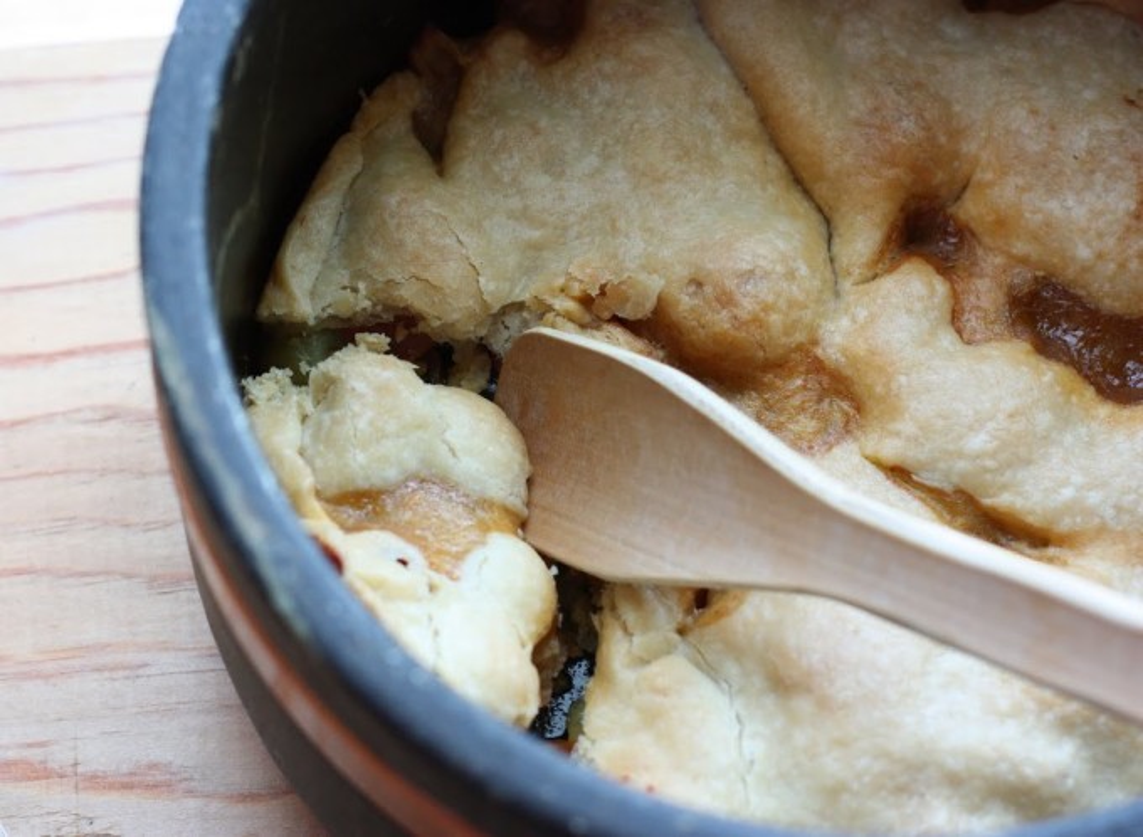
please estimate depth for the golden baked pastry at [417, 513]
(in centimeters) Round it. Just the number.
47

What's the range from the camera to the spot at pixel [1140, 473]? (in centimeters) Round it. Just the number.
48

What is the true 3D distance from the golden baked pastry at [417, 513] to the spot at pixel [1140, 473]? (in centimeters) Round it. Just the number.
16

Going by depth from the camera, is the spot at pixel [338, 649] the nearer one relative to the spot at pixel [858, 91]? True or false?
True

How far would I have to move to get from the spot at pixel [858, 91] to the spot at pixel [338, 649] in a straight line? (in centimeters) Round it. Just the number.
21

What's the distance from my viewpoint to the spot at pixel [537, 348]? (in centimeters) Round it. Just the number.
48

